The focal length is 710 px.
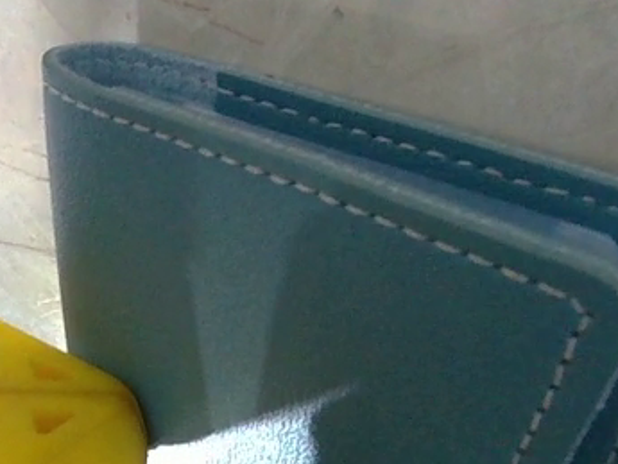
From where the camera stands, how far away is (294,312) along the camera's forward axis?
0.078 metres

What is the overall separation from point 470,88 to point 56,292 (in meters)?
0.086

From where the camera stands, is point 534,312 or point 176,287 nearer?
point 534,312

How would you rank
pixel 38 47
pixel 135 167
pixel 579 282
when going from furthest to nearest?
pixel 38 47, pixel 135 167, pixel 579 282

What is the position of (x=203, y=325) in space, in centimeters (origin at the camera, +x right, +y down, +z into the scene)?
(-1.3, 1.2, 8.8)

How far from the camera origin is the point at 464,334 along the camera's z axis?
6.8cm

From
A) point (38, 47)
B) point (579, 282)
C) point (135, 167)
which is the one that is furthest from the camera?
point (38, 47)

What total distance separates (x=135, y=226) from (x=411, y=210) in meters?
0.037

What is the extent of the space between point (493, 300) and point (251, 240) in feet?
0.086

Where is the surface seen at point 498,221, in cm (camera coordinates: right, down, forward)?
(1.6, -0.1, 6.5)

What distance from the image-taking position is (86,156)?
0.283 feet

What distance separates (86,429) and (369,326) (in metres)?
0.045

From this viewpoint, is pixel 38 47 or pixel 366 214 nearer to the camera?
pixel 366 214

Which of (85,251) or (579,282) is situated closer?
(579,282)

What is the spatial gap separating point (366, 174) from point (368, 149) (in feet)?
0.033

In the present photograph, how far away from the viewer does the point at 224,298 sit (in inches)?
3.29

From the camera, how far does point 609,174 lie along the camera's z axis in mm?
71

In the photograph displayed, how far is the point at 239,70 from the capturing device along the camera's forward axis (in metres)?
0.087

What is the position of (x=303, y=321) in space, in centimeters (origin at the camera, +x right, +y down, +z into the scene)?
(-0.1, 1.0, 7.8)

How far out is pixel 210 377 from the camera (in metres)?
0.091

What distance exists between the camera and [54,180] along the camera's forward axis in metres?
0.094

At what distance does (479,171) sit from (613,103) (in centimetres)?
1.3

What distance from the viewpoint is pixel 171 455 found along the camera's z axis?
105mm
